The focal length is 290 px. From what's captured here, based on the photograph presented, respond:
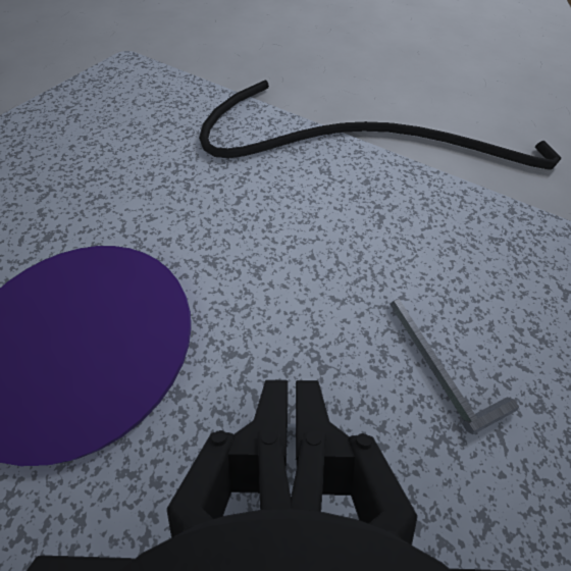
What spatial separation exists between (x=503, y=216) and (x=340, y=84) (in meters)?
0.18

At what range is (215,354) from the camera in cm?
13.9

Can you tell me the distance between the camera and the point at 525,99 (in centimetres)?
25.7

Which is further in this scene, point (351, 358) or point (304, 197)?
point (304, 197)

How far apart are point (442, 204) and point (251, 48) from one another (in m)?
0.24

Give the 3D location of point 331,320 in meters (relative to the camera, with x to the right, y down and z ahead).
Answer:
(0.024, 0.018, 0.149)

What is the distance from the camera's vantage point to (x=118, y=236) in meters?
0.17

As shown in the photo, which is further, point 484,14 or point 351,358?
point 484,14

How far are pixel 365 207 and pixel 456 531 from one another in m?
0.16

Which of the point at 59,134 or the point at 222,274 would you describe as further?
the point at 59,134

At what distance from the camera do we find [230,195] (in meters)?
0.19

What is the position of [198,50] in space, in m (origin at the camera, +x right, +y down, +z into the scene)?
(-0.084, -0.225, 0.279)

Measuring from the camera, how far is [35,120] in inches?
8.58

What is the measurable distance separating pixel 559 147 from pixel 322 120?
7.29 inches

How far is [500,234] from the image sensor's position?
18.1 centimetres

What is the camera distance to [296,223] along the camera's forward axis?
7.05 inches

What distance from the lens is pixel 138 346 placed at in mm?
135

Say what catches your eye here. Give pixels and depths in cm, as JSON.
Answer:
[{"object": "hex key", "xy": [448, 383], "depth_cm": 13.1}, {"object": "coaster", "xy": [86, 351], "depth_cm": 13.3}]
